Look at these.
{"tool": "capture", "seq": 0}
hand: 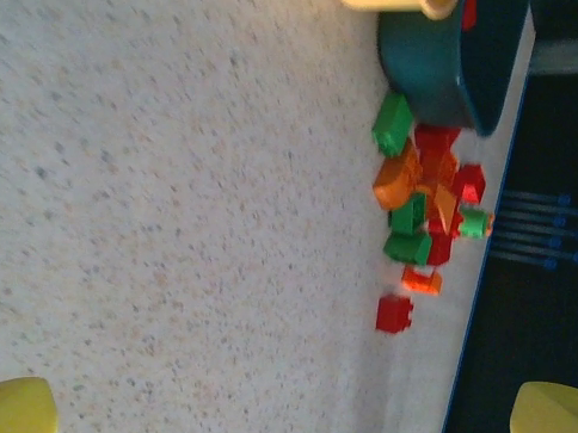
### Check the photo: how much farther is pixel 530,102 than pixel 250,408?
Approx. 0.550 metres

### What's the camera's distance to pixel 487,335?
Approx. 0.782 metres

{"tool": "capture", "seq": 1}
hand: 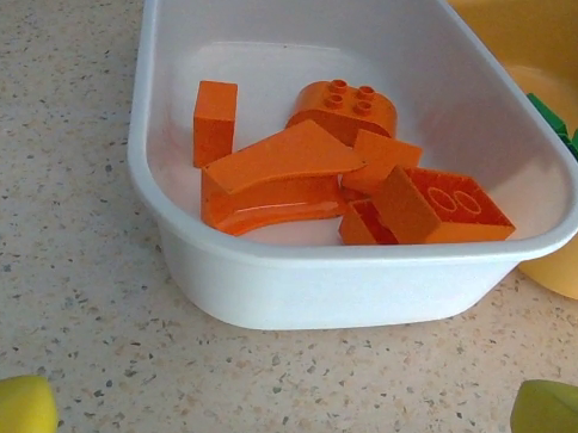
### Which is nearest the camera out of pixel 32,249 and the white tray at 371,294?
The white tray at 371,294

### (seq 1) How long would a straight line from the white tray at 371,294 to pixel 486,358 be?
Approx. 0.076 metres

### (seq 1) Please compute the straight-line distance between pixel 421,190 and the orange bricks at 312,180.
Approx. 0.052 metres

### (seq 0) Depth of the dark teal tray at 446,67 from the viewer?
Approx. 0.328 metres

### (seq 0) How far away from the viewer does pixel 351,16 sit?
Approx. 0.327 metres

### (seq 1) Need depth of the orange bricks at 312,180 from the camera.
Approx. 0.215 metres

